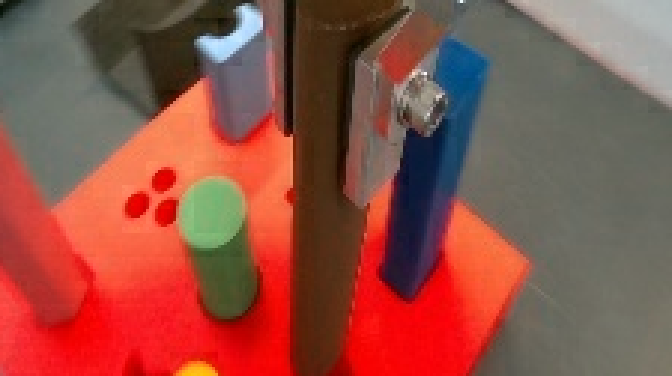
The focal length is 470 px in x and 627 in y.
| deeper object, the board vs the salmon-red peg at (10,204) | board |
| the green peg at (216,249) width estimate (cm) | 2.9 |
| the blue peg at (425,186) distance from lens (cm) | 19.8 |
